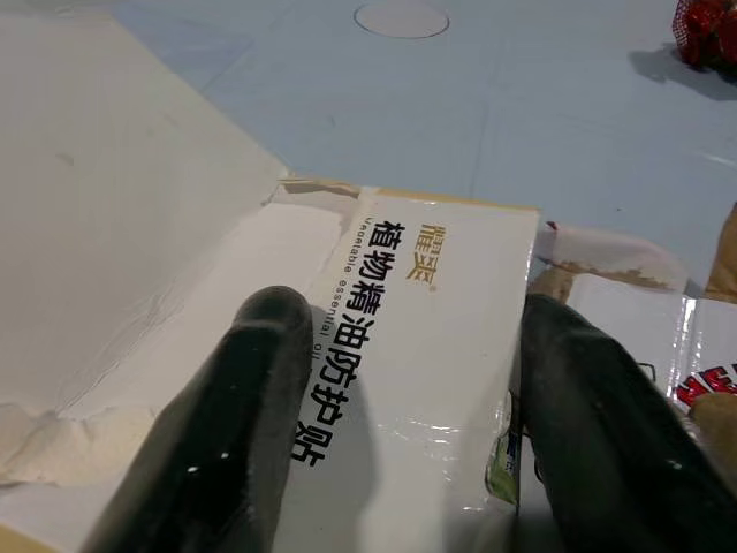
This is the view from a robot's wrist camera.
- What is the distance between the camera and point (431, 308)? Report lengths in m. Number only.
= 0.105
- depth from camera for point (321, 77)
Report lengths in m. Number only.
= 0.196
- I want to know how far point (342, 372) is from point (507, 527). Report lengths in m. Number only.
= 0.041
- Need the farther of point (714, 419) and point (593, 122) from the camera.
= point (593, 122)
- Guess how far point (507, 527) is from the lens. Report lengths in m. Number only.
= 0.079
